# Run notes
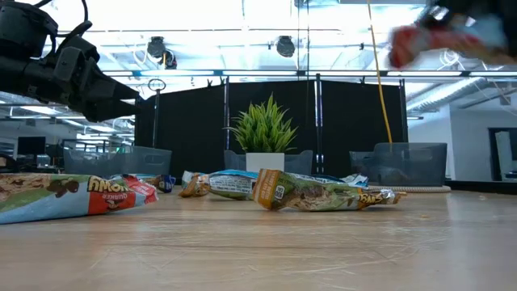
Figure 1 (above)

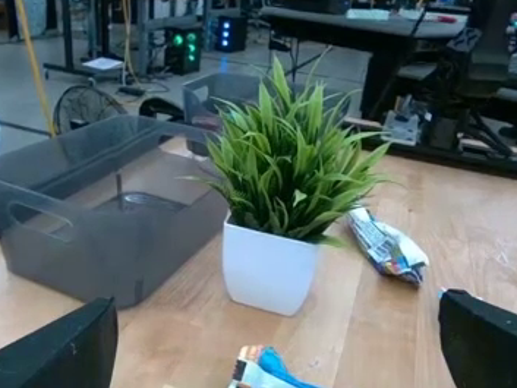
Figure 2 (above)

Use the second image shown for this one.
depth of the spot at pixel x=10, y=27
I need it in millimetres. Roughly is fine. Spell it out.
five thousand eight hundred eighteen millimetres
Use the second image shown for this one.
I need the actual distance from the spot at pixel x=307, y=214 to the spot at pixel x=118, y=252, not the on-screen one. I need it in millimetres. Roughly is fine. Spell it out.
one hundred twenty-four millimetres
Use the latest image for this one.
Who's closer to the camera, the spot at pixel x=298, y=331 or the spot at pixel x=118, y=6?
the spot at pixel x=298, y=331
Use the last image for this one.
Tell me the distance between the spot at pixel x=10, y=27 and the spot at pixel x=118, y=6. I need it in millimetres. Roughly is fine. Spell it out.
two thousand eighty-six millimetres
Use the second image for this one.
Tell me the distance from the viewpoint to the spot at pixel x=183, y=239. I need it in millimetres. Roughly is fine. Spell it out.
three hundred sixty-four millimetres
